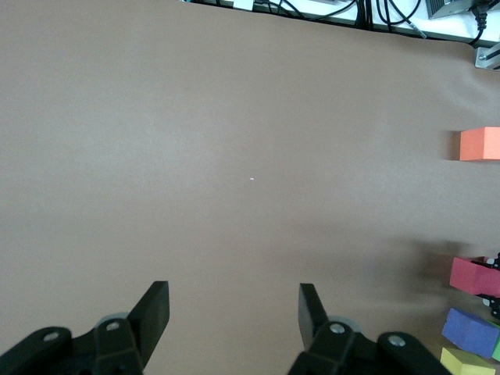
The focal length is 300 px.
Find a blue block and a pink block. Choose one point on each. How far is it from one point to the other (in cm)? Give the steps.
Blue block: at (474, 335), depth ≈ 57.3 cm
Pink block: at (474, 279), depth ≈ 57.4 cm
Difference in the image plane ≈ 10.6 cm
Depth difference = 57.4 - 57.3 = 0.1 cm
Straight-line distance = √(difference in the image plane² + depth difference²) = √(10.6² + 0.1²) = 10.6 cm
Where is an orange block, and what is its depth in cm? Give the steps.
Pixel: (480, 144)
Edges: (479, 128), (479, 160)
Size in the image = 160 - 128 = 32 px
True size ≈ 6.1 cm
Depth = focal length · true size / size in the image = 300 · 6.1 / 32 = 57.2 cm
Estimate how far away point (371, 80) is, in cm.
61.5
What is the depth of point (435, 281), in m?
0.629
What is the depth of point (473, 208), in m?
0.627
